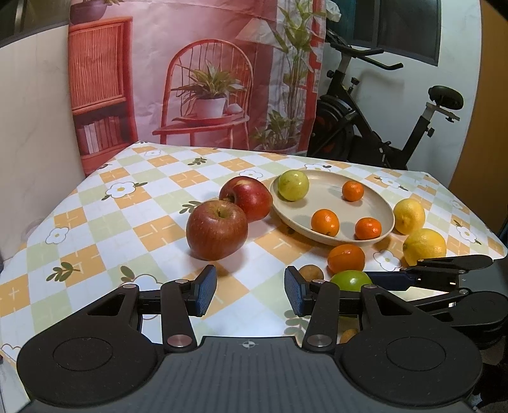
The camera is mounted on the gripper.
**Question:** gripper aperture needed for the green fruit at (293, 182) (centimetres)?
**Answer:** 4.7 cm.

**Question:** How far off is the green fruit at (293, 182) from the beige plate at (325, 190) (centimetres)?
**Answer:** 9.4 cm.

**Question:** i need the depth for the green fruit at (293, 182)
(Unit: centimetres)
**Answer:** 34.3 cm.

